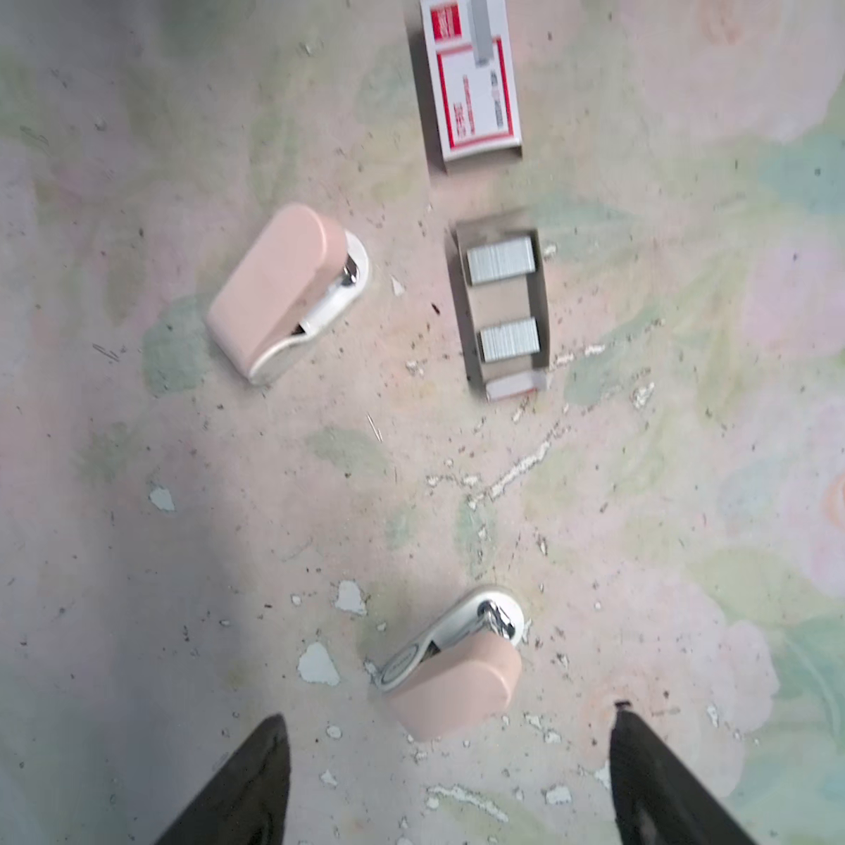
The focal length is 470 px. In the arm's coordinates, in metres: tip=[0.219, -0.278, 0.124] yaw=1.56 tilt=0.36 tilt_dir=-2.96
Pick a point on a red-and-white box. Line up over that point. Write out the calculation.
Red-and-white box: at (467, 36)
Spot straight below the gripper: (461, 549)
Gap right in the image ≈ 0.002 m
Gap up in the image ≈ 0.183 m
Image right, in the arm's axes = (cos(yaw), sin(yaw)) = (cos(1.56), sin(1.56)) = (0.011, 1.000)
Image up, in the arm's axes = (-sin(yaw), cos(yaw)) = (-1.000, 0.011)
Move = gap right × image right + gap up × image up = 0.002 × (0.011, 1.000) + 0.183 × (-1.000, 0.011) = (-0.183, 0.004) m
Target = tip + move = (0.219, -0.278) + (-0.183, 0.004) = (0.036, -0.274) m
Length of the move = √((-0.183)² + 0.004²) = 0.183 m
Lined up before the move (within 0.02 m)? 0.183 ≥ 0.02, so no
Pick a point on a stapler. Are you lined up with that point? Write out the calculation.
Stapler: at (303, 274)
Spot straight below the gripper: (461, 549)
Gap right in the image ≈ -0.052 m
Gap up in the image ≈ 0.100 m
Image right, in the arm's axes = (cos(yaw), sin(yaw)) = (cos(1.56), sin(1.56)) = (0.011, 1.000)
Image up, in the arm's axes = (-sin(yaw), cos(yaw)) = (-1.000, 0.011)
Move = gap right × image right + gap up × image up = -0.052 × (0.011, 1.000) + 0.100 × (-1.000, 0.011) = (-0.101, -0.051) m
Target = tip + move = (0.219, -0.278) + (-0.101, -0.051) = (0.118, -0.329) m
Length of the move = √((-0.101)² + (-0.051)²) = 0.113 m
Lined up (within 0.02 m)? 0.113 ≥ 0.02, so no
